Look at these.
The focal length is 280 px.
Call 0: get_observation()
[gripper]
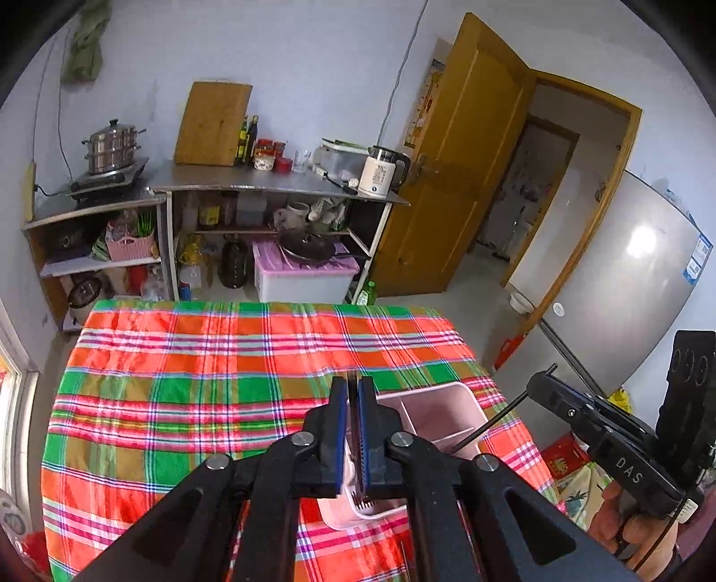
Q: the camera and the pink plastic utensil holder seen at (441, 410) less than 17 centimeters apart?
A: No
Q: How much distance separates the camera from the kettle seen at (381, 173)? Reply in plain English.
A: It's roughly 113.4 centimeters from the lens.
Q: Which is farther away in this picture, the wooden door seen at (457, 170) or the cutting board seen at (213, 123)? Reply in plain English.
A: The wooden door, I'd say.
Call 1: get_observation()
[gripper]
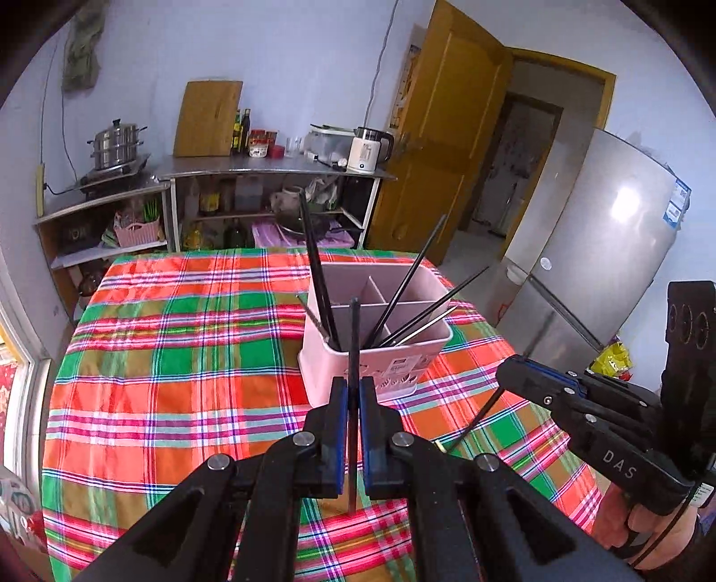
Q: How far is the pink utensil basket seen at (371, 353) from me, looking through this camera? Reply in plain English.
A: The pink utensil basket seen at (371, 353) sits about 25.2 centimeters away.
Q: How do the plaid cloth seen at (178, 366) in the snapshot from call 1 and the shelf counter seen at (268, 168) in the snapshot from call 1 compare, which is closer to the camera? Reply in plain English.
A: Going with the plaid cloth.
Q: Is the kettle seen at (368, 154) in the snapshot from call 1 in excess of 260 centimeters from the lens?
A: No
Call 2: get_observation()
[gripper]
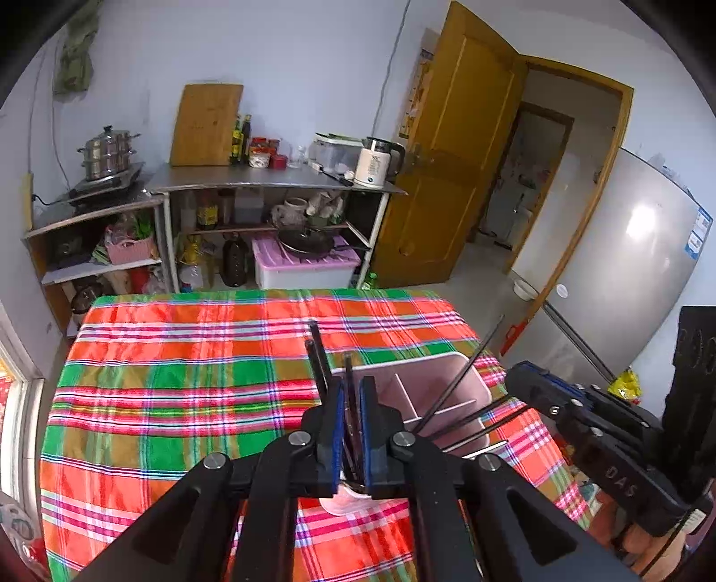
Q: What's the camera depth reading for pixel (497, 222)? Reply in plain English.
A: It's 332.0 centimeters away.
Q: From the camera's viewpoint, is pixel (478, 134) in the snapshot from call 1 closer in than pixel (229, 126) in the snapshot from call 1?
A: No
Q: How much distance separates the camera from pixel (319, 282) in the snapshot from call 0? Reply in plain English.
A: It's roughly 138.2 centimeters from the lens.
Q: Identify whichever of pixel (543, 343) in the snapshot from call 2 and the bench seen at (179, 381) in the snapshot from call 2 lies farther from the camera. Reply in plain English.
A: The more distant is pixel (543, 343) in the snapshot from call 2.
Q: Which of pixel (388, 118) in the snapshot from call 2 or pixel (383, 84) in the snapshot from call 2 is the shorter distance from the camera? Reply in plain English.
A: That's pixel (383, 84) in the snapshot from call 2.
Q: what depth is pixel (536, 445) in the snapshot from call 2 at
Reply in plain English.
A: Its depth is about 33.1 centimeters.
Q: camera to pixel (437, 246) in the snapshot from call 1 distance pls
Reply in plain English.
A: Close to 209.9 centimeters.
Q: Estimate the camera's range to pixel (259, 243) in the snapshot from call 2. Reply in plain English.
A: Looks like 136.3 centimeters.
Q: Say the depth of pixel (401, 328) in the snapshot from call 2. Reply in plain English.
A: The camera is 49.1 centimeters from pixel (401, 328) in the snapshot from call 2.
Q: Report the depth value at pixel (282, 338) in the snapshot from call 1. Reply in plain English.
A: About 36.2 centimeters.
